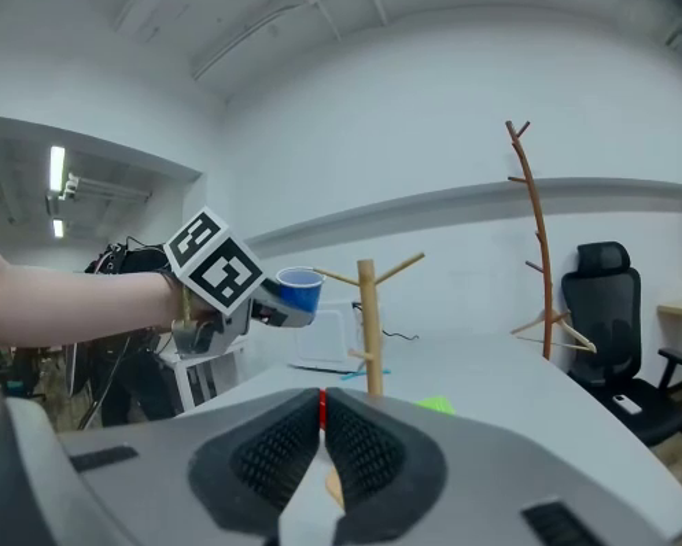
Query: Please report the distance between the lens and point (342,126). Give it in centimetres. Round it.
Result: 120 centimetres.
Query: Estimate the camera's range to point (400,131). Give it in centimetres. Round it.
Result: 106 centimetres.
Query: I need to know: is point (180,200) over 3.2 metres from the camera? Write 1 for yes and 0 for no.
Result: 0
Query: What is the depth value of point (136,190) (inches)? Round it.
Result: 90 inches.
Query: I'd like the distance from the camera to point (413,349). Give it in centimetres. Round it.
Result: 85 centimetres.
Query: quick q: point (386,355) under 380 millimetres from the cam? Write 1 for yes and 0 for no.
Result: 0
